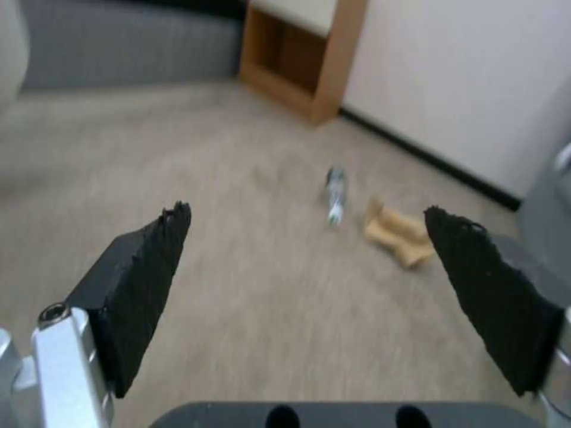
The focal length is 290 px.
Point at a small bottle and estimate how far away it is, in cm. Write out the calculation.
Location: (336, 185)
Edge pixels: (336, 166), (336, 224)
Span in pixels = 224 - 166 = 58 px
True span ≈ 14.6 cm
Depth = focal length · true span / span in pixels = 290 · 14.6 / 58 = 73.0 cm
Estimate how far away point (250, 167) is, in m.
0.795
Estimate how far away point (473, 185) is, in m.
1.218
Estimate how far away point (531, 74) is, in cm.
104.8
